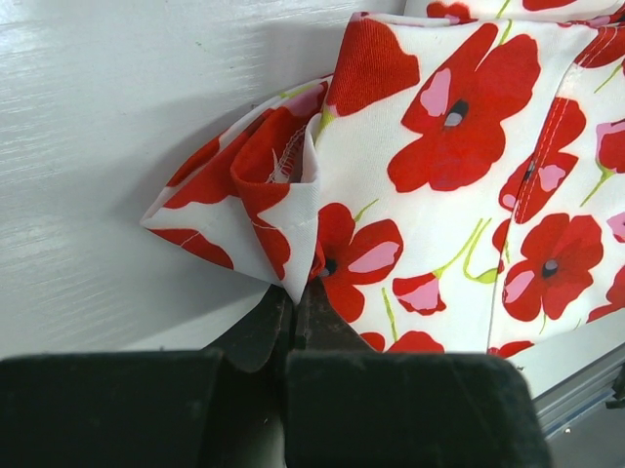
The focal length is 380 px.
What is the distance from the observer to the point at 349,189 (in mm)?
130

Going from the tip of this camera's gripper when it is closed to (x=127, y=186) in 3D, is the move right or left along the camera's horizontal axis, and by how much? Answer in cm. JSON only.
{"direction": "left", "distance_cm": 4.7}

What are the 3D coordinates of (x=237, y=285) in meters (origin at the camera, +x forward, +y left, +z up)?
(0.142, 0.029, -0.017)

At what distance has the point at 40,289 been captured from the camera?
4.32 inches

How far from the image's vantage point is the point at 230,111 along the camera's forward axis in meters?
0.109

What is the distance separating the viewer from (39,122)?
0.091m

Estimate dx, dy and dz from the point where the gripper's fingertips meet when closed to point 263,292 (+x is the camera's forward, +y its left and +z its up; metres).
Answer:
(0.001, 0.015, -0.004)

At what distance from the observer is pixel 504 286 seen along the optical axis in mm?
193

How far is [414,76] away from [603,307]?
20.0cm

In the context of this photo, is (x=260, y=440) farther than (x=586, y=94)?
No

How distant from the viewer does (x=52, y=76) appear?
87 mm

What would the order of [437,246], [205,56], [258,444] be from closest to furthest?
[258,444] → [205,56] → [437,246]

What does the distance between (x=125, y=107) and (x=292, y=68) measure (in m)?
0.047

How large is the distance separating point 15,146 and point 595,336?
0.439m

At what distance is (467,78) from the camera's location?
0.432ft

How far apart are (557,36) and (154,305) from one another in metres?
0.173

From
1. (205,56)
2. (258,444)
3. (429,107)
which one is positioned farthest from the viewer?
(429,107)

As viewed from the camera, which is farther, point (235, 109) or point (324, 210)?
point (324, 210)

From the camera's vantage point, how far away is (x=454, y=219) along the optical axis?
159 mm

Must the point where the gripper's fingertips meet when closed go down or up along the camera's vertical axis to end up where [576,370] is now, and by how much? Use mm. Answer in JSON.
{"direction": "down", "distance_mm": 115}

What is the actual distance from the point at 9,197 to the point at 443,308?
6.51 inches

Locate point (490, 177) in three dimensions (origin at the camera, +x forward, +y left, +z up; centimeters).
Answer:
(16.0, -7.4, 2.6)

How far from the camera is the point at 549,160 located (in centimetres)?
17.0

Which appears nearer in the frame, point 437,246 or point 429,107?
point 429,107

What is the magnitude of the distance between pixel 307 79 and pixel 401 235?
6.8cm

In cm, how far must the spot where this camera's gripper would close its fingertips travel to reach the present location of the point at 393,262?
3.8

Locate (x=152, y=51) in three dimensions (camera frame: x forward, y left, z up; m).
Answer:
(0.093, 0.040, 0.046)
